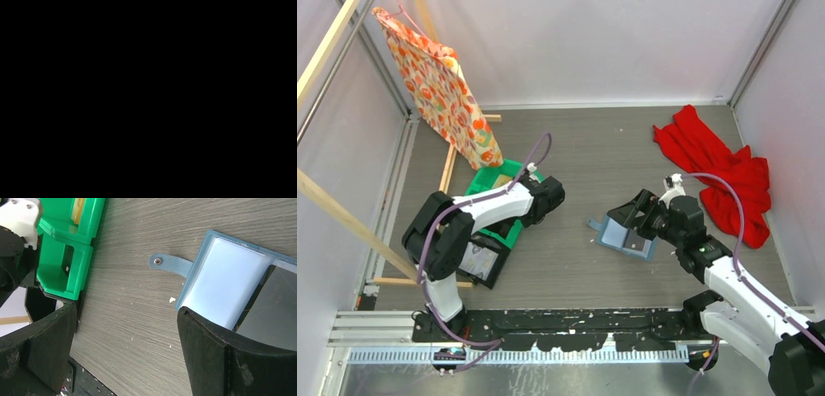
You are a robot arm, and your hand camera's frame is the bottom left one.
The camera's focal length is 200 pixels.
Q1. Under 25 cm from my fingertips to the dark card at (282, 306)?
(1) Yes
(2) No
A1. 1

